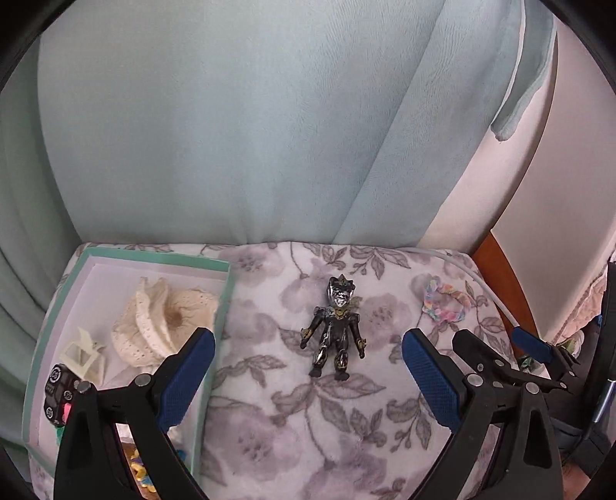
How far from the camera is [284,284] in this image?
0.835ft

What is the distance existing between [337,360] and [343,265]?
11.9 centimetres

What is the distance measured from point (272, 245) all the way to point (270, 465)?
9.09 inches

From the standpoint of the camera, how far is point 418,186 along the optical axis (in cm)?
21.3

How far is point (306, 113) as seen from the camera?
158 millimetres

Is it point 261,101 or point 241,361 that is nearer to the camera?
point 261,101

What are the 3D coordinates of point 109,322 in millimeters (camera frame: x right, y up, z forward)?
(-221, -65, 192)

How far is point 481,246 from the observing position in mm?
300

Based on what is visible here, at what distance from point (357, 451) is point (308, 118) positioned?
0.275m

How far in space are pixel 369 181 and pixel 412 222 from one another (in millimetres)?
89

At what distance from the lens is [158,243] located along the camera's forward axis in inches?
10.32

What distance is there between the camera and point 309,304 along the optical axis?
241 millimetres

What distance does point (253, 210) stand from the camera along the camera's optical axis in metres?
0.237

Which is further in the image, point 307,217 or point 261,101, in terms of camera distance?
point 307,217

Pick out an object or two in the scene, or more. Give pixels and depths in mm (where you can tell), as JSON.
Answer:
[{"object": "teal tray", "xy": [220, 318], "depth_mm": 203}, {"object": "cream scrunchie", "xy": [166, 318], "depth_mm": 167}, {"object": "black toy car", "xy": [57, 392]}]

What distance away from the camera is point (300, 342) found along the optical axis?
21.4 centimetres

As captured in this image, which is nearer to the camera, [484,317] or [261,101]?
[261,101]

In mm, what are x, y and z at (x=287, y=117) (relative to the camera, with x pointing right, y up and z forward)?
(-15, 116, 160)
